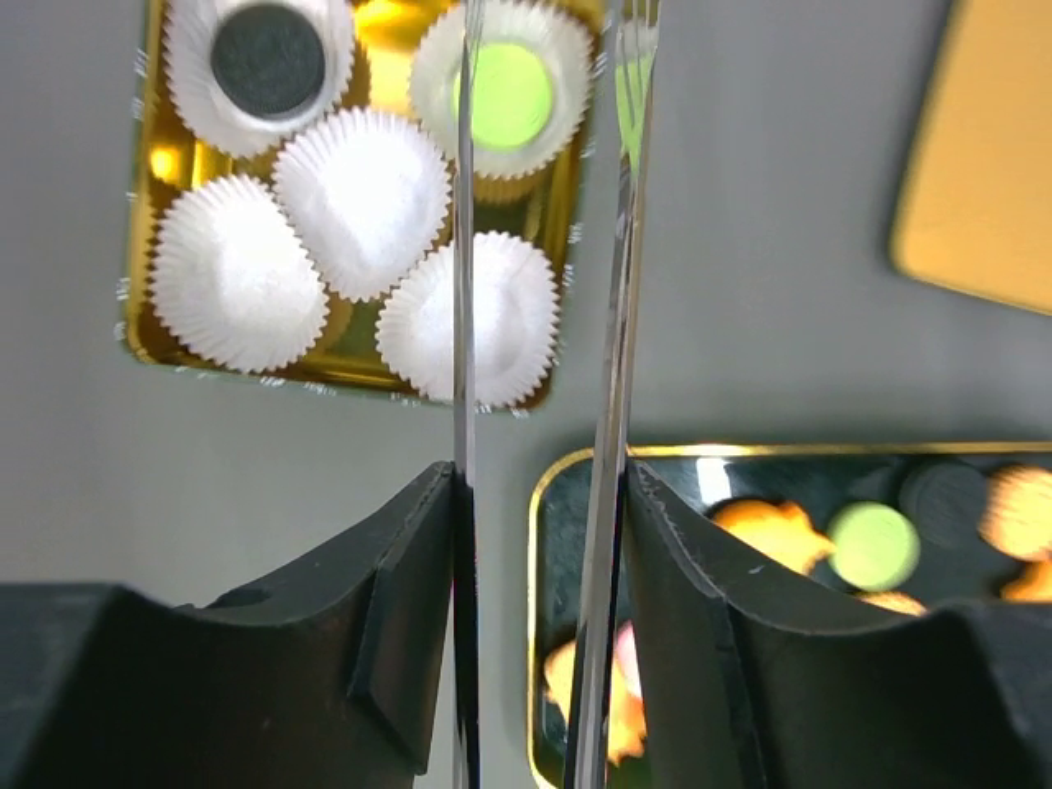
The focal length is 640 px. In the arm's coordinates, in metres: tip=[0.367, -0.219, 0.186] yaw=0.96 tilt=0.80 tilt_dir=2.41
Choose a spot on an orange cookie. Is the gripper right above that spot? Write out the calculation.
Orange cookie: pixel (1016, 525)
Spot straight below the gripper: (498, 410)
Offset right in the image ≈ 0.273 m
Offset up in the image ≈ -0.064 m
Image right, in the arm's axes = (cos(yaw), sin(yaw)) = (cos(0.96), sin(0.96)) = (0.574, 0.819)
Image up, in the arm's axes = (-sin(yaw), cos(yaw)) = (-0.819, 0.574)
Move = offset right * image right + offset up * image up = 0.273 * (0.574, 0.819) + (-0.064) * (-0.819, 0.574) = (0.209, 0.187) m
Goal = tip + move = (0.367, -0.219) + (0.209, 0.187) = (0.576, -0.032) m
Length of the move = sqrt(0.209^2 + 0.187^2) = 0.280 m
Lined up (within 0.02 m)? 0.280 >= 0.02, so no
